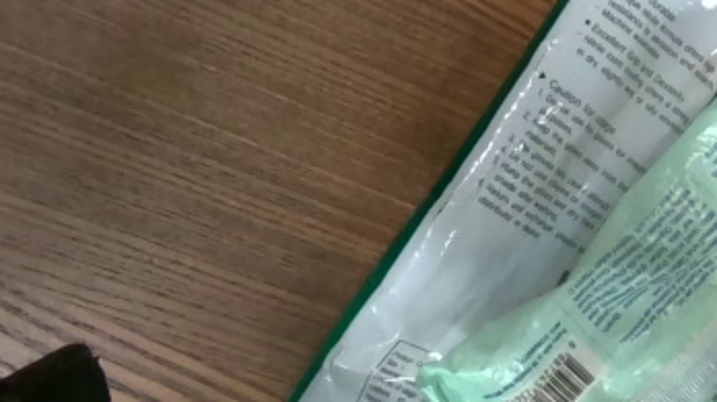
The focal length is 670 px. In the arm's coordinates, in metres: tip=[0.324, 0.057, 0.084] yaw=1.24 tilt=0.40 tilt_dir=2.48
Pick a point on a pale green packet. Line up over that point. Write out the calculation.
Pale green packet: pixel (625, 378)
Where the gripper would land: (406, 239)
Gap right in the image ≈ 0.051 m
Gap up in the image ≈ -0.028 m
Image right, in the arm's axes = (cos(yaw), sin(yaw)) = (cos(1.24), sin(1.24)) = (0.325, 0.946)
Image up, in the arm's axes = (-sin(yaw), cos(yaw)) = (-0.946, 0.325)
Move = gap right × image right + gap up × image up = 0.051 × (0.325, 0.946) + (-0.028) × (-0.946, 0.325) = (0.043, 0.039) m
New position = tip + move = (0.324, 0.057) + (0.043, 0.039) = (0.367, 0.096) m
Length of the move = √(0.043² + 0.039²) = 0.058 m
Lined up before the move (within 0.02 m)? 0.058 ≥ 0.02, so no
